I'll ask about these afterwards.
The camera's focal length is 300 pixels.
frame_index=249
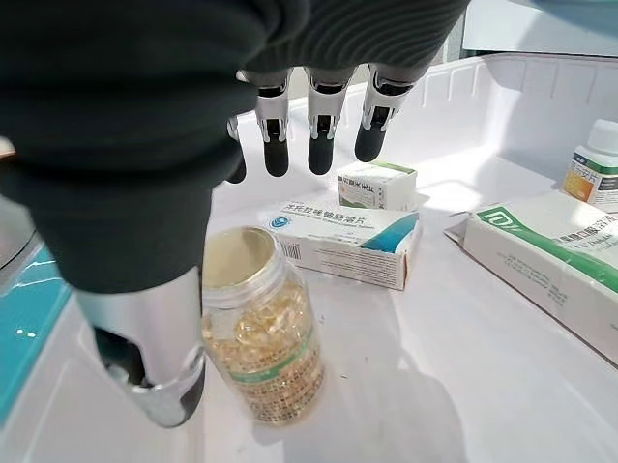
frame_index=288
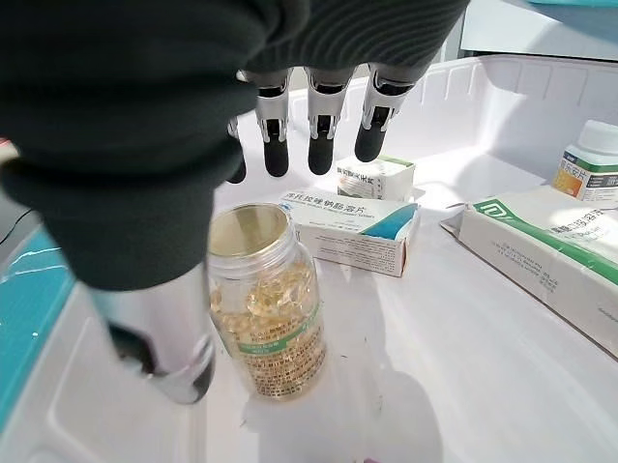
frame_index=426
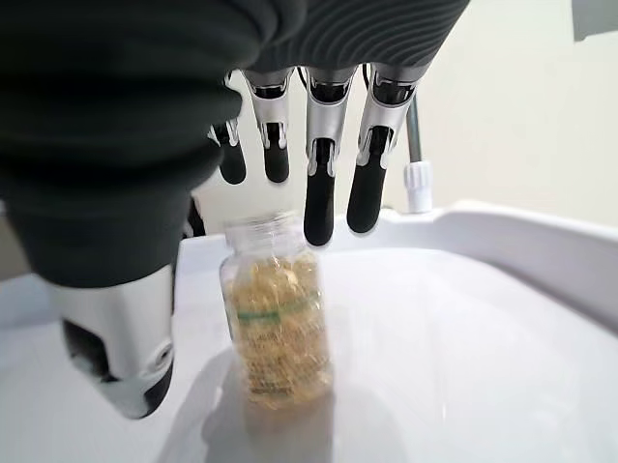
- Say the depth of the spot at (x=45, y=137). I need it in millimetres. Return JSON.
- {"answer_mm": 40}
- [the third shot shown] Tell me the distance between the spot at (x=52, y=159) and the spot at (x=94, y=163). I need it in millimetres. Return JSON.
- {"answer_mm": 5}
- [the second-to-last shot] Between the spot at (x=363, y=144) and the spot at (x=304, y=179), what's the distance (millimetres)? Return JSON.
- {"answer_mm": 215}
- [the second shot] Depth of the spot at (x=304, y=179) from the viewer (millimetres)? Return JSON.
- {"answer_mm": 357}
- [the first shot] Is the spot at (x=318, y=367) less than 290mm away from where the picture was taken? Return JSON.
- {"answer": true}
